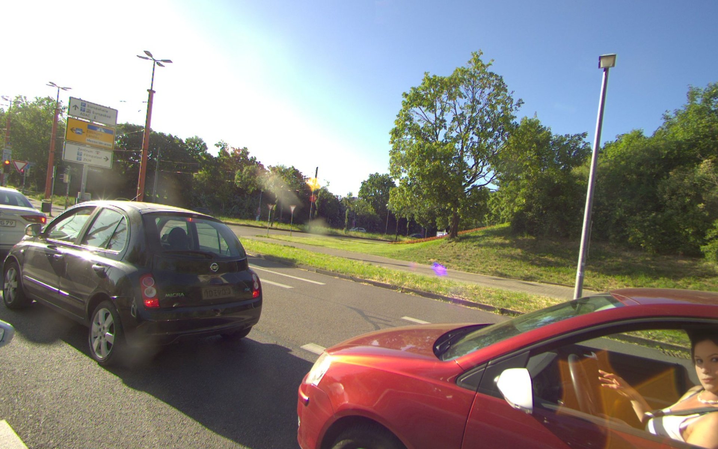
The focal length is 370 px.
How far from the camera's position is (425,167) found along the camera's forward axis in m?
20.1

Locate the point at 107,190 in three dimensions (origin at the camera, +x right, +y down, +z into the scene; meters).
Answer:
(-44.55, -7.51, 64.81)

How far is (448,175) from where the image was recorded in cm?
2252

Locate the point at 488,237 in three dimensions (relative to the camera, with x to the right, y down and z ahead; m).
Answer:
(8.00, 0.16, 23.02)

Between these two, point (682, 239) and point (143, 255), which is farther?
point (682, 239)

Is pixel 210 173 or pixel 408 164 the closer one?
pixel 408 164

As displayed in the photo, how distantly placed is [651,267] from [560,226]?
15.8 feet

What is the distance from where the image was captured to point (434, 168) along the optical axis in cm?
1944

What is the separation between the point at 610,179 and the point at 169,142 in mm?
67151

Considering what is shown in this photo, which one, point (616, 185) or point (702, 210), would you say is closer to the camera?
point (702, 210)

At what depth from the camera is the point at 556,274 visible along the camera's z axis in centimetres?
1625

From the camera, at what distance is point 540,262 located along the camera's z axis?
697 inches

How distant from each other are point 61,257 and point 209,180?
7354 centimetres

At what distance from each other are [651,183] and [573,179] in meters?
3.72

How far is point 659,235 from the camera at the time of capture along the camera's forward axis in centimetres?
1659

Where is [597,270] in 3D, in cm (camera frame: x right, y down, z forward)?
(1032, 151, 1606)

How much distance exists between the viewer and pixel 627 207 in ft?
58.2

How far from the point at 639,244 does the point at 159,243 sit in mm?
20442

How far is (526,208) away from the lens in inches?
878

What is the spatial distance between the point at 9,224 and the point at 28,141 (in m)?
80.7

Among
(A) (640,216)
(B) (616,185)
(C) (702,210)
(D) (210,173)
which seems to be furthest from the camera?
(D) (210,173)

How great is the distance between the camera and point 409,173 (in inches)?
912

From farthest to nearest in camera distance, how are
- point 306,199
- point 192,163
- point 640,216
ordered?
point 306,199
point 192,163
point 640,216
